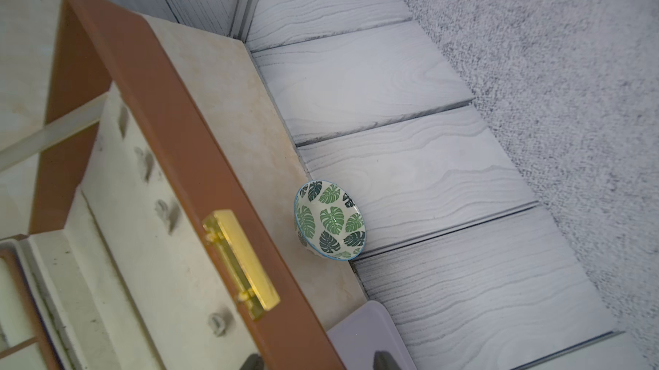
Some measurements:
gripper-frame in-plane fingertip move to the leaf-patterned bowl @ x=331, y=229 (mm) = right: 20, then down: 97
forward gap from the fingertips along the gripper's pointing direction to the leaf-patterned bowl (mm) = 273
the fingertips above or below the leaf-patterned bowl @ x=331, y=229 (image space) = below
